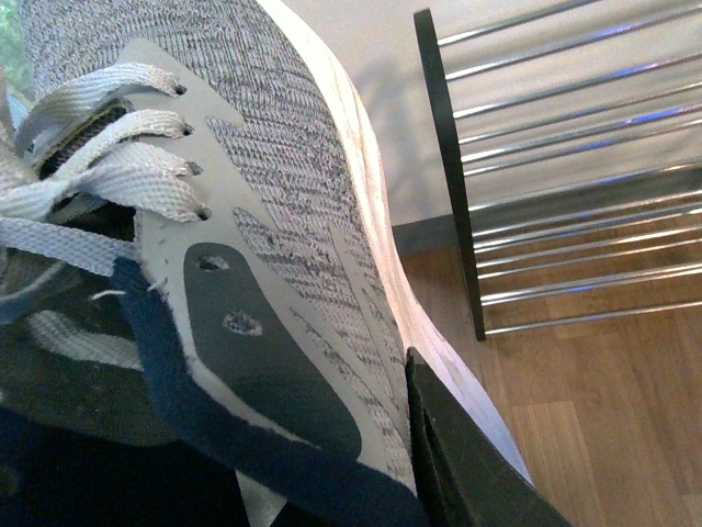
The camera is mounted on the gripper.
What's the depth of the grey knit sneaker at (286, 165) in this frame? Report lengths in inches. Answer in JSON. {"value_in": 3.4}
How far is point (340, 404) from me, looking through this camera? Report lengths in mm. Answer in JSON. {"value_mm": 67}
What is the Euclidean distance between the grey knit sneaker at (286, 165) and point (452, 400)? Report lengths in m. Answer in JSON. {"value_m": 0.055}
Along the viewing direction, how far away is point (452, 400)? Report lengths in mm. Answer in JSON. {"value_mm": 80}
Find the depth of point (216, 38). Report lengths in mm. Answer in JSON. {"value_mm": 99}
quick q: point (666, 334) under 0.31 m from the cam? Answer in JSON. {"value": false}
